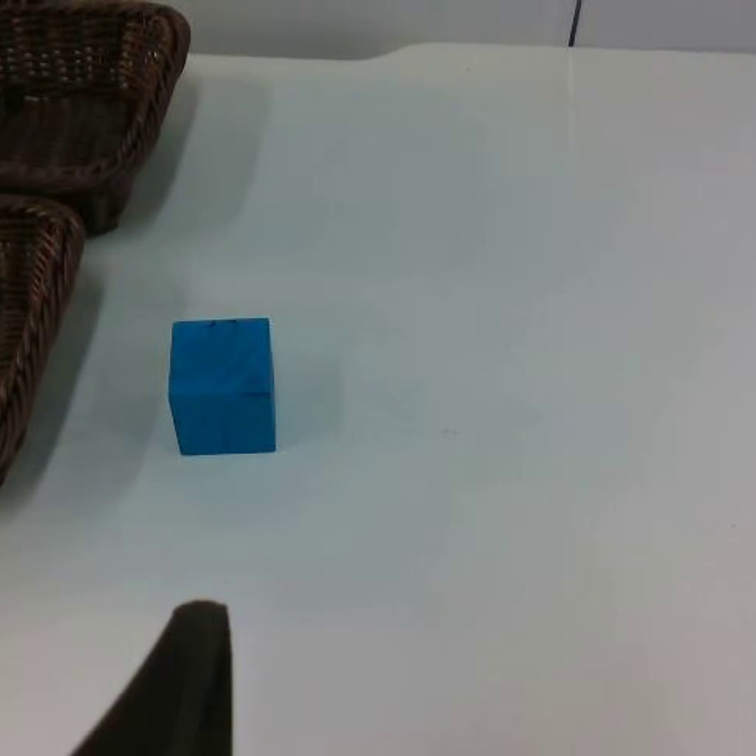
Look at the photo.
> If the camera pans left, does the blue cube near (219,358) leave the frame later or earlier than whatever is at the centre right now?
later
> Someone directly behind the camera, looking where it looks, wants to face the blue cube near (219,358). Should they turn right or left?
left
